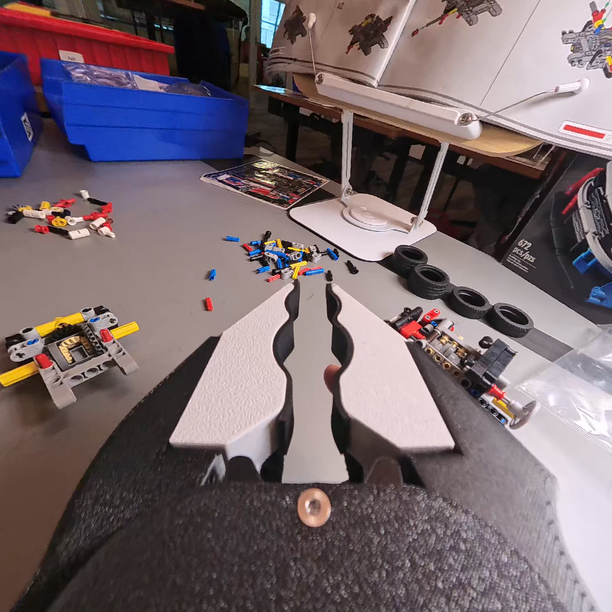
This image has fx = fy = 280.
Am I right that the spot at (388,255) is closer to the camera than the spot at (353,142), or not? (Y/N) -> Y
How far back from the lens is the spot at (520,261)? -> 399 mm
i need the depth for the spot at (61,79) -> 515 mm
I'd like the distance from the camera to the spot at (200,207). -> 404 mm
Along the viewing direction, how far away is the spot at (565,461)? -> 194 mm
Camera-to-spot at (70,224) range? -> 317 mm
